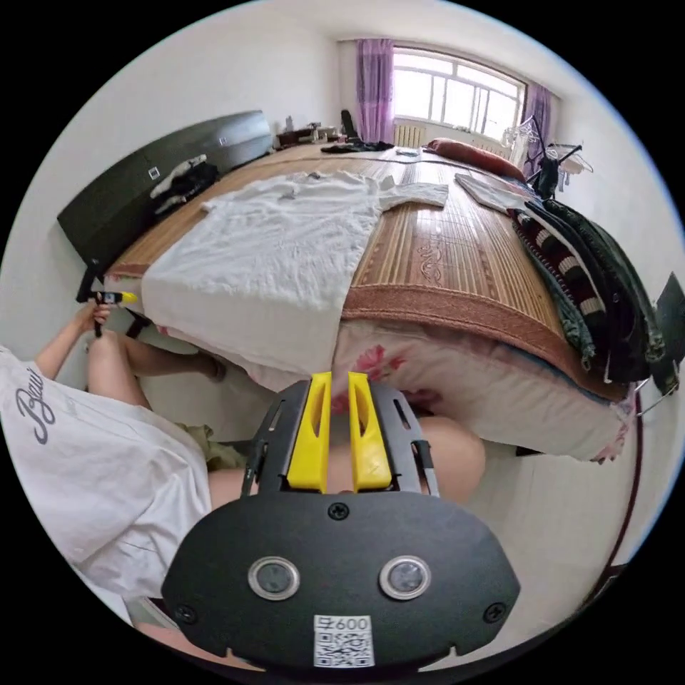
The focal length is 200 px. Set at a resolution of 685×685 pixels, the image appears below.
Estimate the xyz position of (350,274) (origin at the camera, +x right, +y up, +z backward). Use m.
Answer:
(0.016, 0.142, -0.352)

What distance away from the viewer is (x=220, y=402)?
42.06 inches

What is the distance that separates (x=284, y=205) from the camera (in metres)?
0.557

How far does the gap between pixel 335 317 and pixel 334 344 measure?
43 mm

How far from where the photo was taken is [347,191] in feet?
1.911

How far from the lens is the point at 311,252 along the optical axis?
0.402 metres

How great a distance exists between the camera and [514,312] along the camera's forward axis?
9.27 inches

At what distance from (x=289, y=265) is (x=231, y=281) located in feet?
0.454

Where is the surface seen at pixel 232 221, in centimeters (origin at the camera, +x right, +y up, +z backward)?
(-37.8, 45.3, -55.1)

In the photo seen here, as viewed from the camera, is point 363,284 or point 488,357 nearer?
point 488,357

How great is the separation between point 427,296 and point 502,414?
0.252 metres

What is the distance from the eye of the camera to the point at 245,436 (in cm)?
96.3

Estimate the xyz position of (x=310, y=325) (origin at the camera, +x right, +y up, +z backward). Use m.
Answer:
(-0.053, 0.044, -0.329)

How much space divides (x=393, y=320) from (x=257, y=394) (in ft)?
3.344

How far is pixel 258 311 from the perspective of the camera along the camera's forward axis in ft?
1.162

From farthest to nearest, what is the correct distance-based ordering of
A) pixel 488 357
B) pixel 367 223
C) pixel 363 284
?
pixel 367 223 > pixel 363 284 > pixel 488 357

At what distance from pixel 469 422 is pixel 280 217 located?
70.9 cm

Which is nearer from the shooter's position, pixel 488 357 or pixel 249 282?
pixel 488 357

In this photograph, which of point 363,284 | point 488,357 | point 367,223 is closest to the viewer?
point 488,357

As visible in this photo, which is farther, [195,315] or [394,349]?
[195,315]

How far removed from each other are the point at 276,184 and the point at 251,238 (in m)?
0.522

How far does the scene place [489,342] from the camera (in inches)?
10.17

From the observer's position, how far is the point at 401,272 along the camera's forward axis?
1.065 ft
